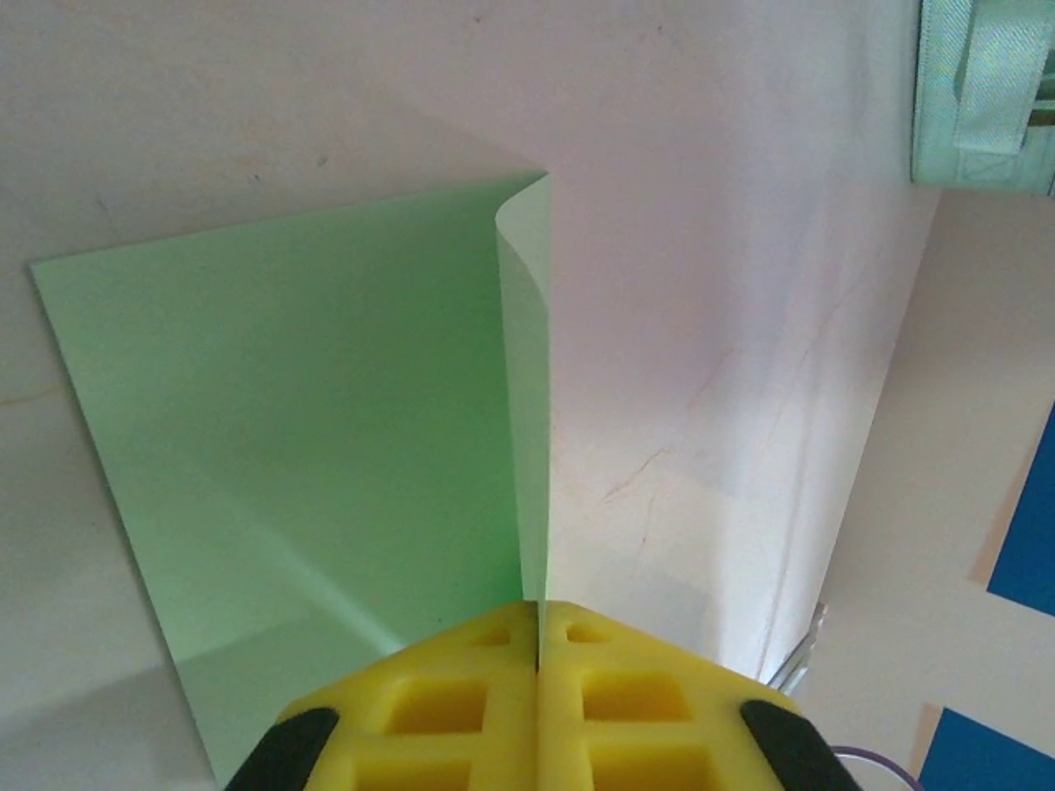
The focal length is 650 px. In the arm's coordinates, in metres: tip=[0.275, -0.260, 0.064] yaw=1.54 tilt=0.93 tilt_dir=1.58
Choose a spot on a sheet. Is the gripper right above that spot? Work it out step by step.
Sheet: pixel (314, 429)
Where the gripper would land: (332, 522)
Gap right in the image ≈ -0.001 m
Gap up in the image ≈ 0.020 m
Image right, in the arm's axes = (cos(yaw), sin(yaw)) = (cos(1.54), sin(1.54)) = (0.031, 1.000)
Image up, in the arm's axes = (-sin(yaw), cos(yaw)) = (-1.000, 0.031)
Move = gap right × image right + gap up × image up = -0.001 × (0.031, 1.000) + 0.020 × (-1.000, 0.031) = (-0.020, 0.000) m
Target = tip + move = (0.275, -0.260) + (-0.020, 0.000) = (0.255, -0.260) m
Distance to move = √((-0.020)² + 0.000²) = 0.02000 m
Lined up (within 0.02 m)? 0.02000 ≥ 0.02, so no
